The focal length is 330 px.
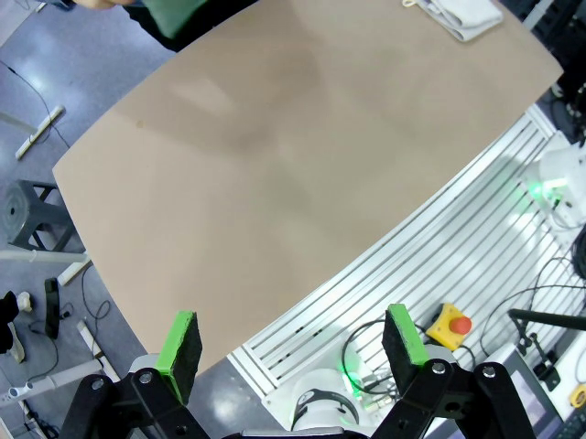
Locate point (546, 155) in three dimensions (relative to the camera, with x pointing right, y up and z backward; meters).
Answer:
(0.661, 0.187, -0.671)

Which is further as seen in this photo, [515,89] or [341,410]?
[515,89]

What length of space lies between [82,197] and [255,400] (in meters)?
1.207

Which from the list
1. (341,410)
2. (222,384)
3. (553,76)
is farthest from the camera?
(222,384)

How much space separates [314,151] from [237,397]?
1284 millimetres

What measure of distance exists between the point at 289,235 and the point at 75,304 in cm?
156.8

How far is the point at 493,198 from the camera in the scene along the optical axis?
2.303ft

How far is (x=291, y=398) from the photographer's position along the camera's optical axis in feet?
2.212

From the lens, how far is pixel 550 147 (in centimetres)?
68.9

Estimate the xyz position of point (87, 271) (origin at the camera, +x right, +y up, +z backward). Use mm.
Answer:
(-1100, -238, -1545)

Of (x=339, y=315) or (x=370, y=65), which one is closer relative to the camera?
(x=370, y=65)

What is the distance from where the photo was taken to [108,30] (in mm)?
1753

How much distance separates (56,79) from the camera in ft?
5.745

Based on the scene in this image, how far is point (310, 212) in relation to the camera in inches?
23.48

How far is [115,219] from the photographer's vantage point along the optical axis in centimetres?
62.9

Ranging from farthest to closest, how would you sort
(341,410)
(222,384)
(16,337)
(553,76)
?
(16,337) > (222,384) > (553,76) > (341,410)

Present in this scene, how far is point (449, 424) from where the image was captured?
1.927 ft

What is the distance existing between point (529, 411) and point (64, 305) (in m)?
2.104

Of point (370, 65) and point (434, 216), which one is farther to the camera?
point (434, 216)

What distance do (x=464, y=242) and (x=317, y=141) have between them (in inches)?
16.24

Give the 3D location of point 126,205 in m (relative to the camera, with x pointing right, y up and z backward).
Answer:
(-0.342, 0.045, -0.630)

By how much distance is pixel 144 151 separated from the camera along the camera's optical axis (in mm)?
640

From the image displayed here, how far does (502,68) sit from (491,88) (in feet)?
0.260
